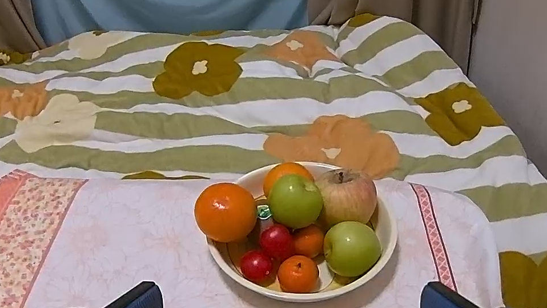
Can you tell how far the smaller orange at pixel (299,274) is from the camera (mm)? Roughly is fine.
394
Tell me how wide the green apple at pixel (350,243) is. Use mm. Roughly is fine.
54
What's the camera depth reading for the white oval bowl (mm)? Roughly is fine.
459
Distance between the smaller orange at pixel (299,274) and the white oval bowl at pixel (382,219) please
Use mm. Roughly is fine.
122
